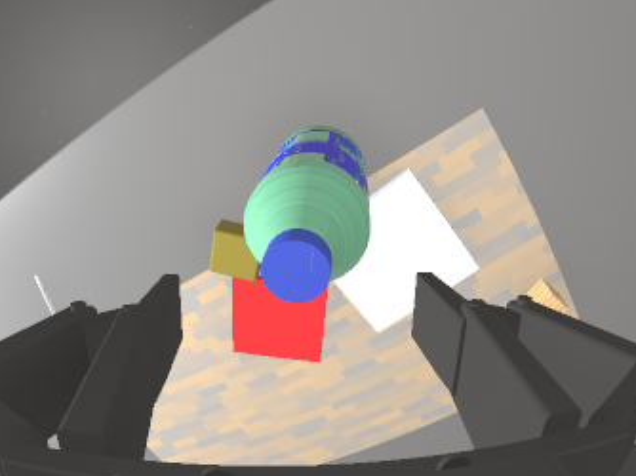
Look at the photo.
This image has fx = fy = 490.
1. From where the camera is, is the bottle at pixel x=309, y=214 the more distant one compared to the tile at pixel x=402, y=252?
no
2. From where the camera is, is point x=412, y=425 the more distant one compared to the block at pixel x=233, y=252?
yes
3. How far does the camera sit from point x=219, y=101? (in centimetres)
33.6 centimetres
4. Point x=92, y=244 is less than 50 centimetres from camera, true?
yes
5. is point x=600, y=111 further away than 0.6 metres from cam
no
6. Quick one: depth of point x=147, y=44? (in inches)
35.7 inches
